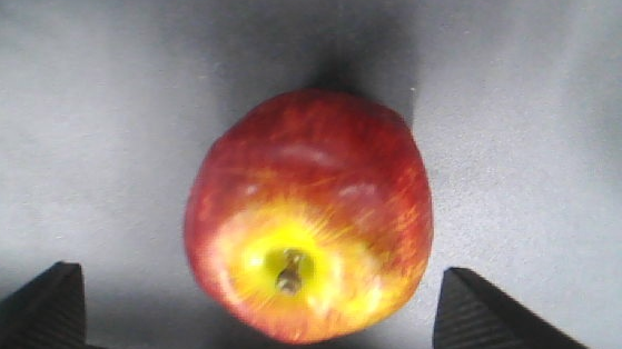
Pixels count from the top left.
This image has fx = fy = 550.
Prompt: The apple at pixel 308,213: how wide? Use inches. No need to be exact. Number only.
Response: 3

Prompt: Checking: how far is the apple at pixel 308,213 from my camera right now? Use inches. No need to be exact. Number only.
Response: 5

